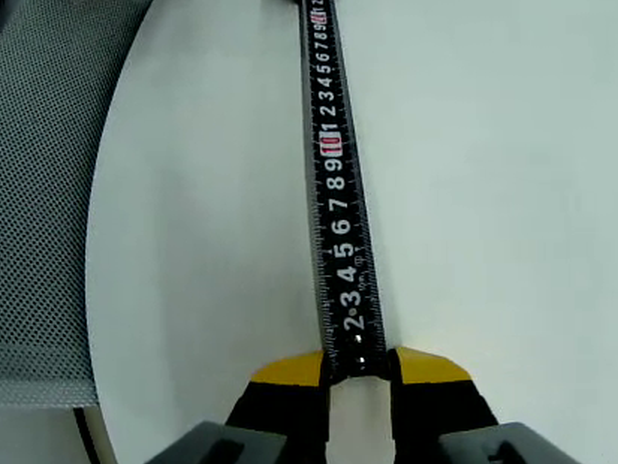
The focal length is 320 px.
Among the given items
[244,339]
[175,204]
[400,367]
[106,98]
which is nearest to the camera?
[400,367]

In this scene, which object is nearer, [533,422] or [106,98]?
[533,422]

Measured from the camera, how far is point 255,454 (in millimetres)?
57

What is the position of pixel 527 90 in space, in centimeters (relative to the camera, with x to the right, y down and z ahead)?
(12.4, -8.1, 13.8)

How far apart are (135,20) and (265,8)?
18.2 cm

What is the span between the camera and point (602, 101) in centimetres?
12.4

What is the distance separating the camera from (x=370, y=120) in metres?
0.154

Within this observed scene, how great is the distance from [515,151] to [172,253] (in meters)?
0.189

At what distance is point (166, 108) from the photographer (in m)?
0.188

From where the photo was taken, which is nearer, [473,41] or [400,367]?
[400,367]

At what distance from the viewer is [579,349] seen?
0.104 m

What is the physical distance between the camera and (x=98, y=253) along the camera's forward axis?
6.91 inches

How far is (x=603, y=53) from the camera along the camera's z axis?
0.423ft

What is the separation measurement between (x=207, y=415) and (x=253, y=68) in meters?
0.201

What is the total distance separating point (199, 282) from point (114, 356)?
3.32 inches

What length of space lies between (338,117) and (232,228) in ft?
0.249

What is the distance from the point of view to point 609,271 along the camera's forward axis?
4.22 inches

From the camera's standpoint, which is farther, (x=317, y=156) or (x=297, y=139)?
(x=297, y=139)

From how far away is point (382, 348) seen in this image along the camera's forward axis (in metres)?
0.112

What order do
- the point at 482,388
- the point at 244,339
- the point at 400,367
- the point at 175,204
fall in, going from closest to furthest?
the point at 400,367 < the point at 482,388 < the point at 244,339 < the point at 175,204

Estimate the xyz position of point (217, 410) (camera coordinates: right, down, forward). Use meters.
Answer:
(-0.049, 0.090, 0.138)

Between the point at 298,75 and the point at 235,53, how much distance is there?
56mm

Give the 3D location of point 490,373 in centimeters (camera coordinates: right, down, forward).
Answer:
(7.7, 6.6, 11.5)
